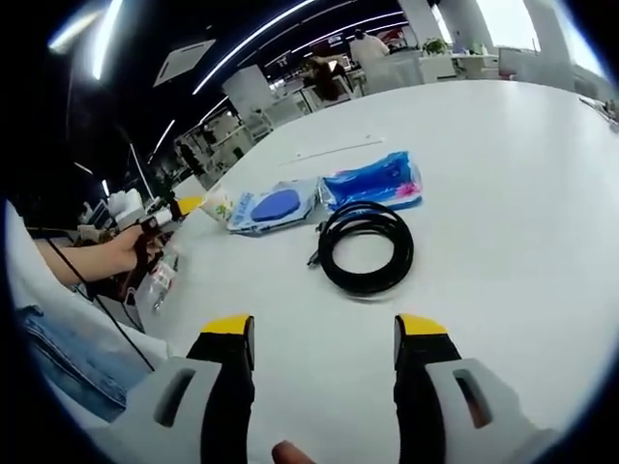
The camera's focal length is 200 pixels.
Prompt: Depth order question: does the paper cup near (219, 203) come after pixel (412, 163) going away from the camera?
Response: yep

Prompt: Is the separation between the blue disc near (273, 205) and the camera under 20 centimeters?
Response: nope

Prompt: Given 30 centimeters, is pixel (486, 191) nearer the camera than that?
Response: yep

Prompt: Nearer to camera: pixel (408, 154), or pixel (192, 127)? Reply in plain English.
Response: I'd say pixel (408, 154).

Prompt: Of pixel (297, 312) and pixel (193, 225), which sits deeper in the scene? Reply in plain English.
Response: The more distant is pixel (193, 225).

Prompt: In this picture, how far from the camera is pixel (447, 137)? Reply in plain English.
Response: 29.8 centimeters, roughly.

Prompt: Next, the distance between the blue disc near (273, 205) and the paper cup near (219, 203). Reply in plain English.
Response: Straight line: 13.2 centimeters.

